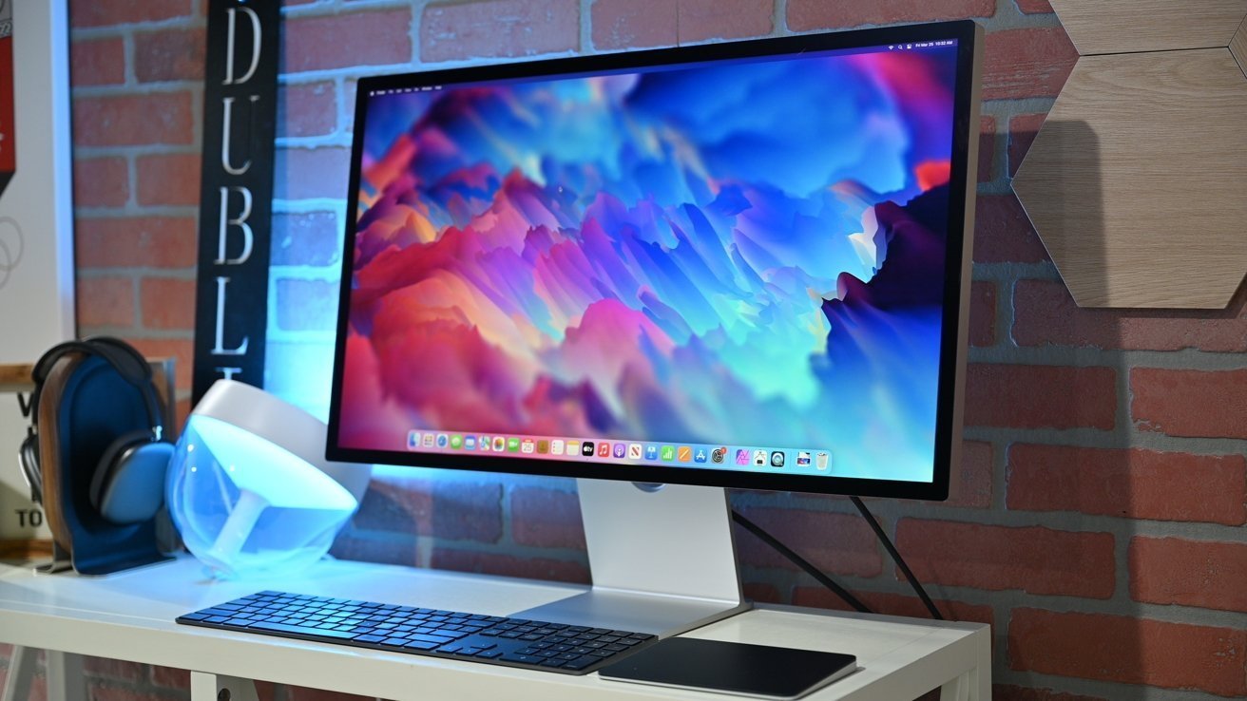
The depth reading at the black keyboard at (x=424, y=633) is 1.52 metres.
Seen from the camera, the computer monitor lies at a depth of 1.61 metres.
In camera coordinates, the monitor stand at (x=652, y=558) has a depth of 1.66 metres.
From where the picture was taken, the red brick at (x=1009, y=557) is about 1.68 metres away.
